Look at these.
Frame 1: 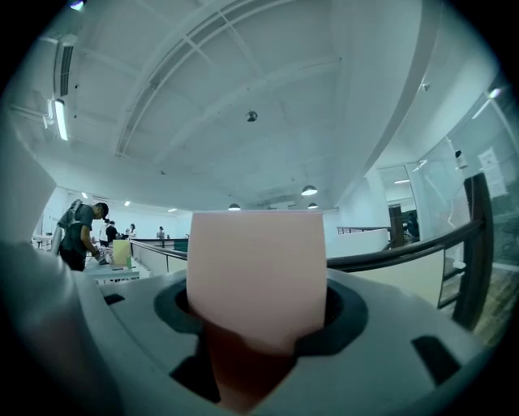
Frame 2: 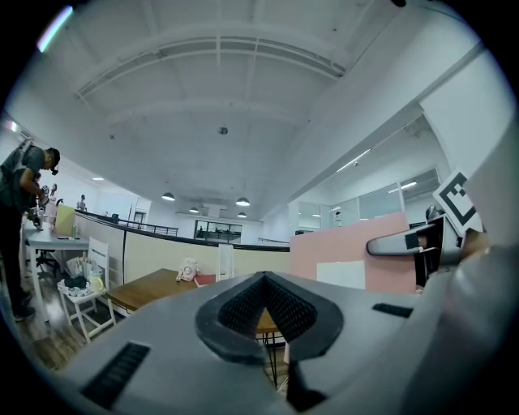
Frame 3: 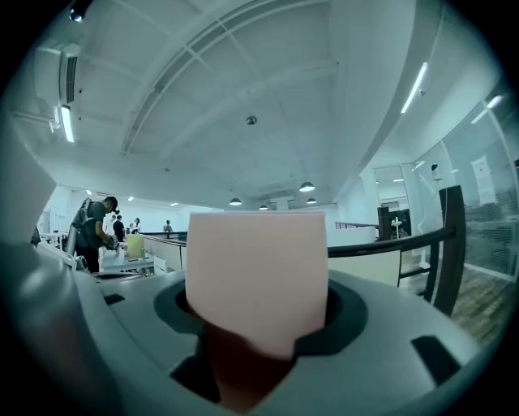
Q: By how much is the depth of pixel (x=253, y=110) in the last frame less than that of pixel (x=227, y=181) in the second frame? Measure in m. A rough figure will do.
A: 2.8 m.
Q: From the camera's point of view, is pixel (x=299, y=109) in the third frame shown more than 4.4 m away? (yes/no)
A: No.
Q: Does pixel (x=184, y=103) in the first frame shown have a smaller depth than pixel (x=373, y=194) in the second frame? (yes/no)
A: Yes.
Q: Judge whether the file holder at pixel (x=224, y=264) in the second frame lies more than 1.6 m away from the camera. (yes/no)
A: No.
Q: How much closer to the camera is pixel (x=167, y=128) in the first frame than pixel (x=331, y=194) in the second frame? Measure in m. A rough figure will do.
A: 1.6 m.
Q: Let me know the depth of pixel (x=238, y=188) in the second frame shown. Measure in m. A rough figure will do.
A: 5.6 m.
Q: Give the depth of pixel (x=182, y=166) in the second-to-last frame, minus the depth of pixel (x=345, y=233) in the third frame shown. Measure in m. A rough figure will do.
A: 2.3 m.
